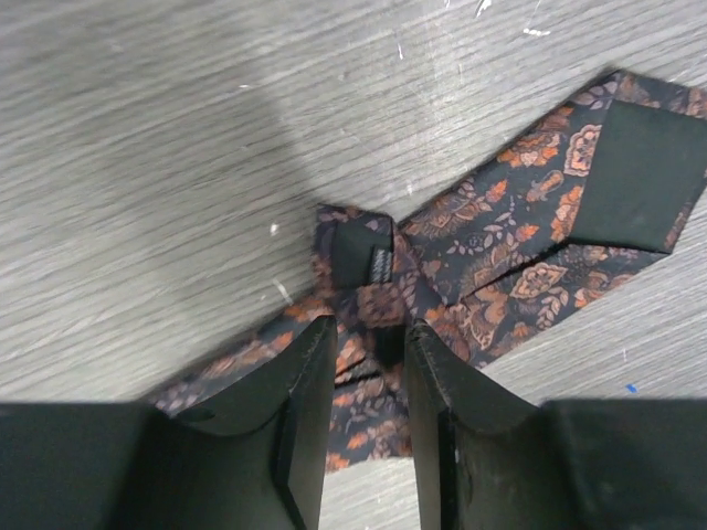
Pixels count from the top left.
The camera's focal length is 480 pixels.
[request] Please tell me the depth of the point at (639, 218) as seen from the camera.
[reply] 16.6 cm
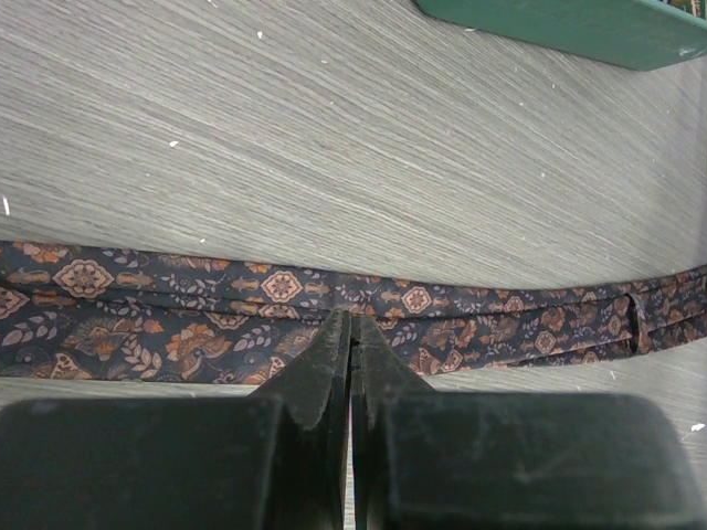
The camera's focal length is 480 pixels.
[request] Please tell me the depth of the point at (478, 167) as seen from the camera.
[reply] 31.6 cm
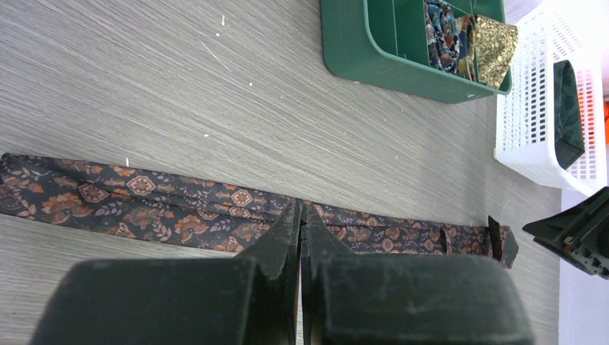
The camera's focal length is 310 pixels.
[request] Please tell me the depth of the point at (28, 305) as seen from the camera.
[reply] 20.8 cm
